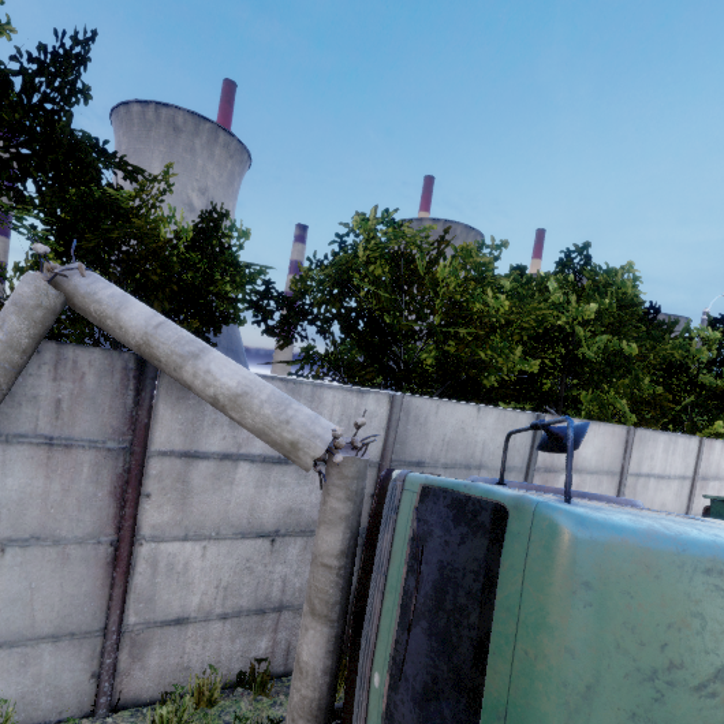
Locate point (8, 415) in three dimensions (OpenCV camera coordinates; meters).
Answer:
(-3.18, 0.50, 3.78)

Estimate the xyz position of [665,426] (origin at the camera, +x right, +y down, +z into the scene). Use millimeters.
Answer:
(10746, 2380, 15800)

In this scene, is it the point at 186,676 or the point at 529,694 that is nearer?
the point at 529,694

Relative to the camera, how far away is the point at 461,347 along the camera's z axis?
8.26 m

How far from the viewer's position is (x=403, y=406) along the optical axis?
19.0ft

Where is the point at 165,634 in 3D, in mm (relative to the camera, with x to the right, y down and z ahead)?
(-2110, 2940, 4417)

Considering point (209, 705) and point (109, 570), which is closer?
point (109, 570)

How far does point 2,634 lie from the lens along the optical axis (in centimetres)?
375

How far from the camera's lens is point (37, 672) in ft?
12.7

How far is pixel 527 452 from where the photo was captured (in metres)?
7.08

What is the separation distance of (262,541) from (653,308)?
18470 millimetres

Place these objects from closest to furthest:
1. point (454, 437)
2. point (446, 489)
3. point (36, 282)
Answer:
point (446, 489), point (36, 282), point (454, 437)

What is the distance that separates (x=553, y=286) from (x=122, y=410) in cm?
1142

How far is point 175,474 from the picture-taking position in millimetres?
4343

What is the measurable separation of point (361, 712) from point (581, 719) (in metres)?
1.92

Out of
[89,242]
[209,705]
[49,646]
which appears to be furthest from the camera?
[89,242]

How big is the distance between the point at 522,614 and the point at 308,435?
2.27 metres

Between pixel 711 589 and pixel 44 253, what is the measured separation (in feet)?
16.5

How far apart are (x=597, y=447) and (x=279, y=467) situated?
6.31 m

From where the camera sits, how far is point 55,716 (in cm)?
396

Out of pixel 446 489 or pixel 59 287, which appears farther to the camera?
pixel 59 287

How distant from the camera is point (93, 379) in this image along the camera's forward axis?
411 cm

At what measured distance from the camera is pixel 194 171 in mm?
75475
